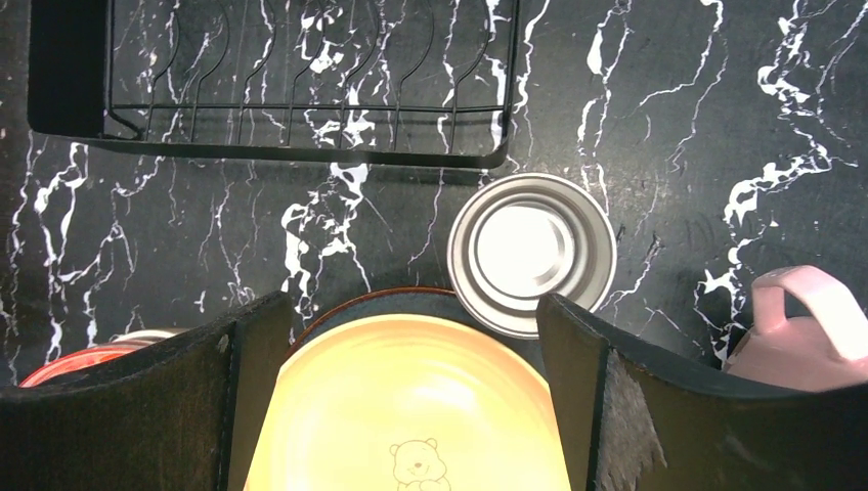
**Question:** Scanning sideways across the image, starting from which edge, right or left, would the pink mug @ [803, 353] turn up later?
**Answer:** left

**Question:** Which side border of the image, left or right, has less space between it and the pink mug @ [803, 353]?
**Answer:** right

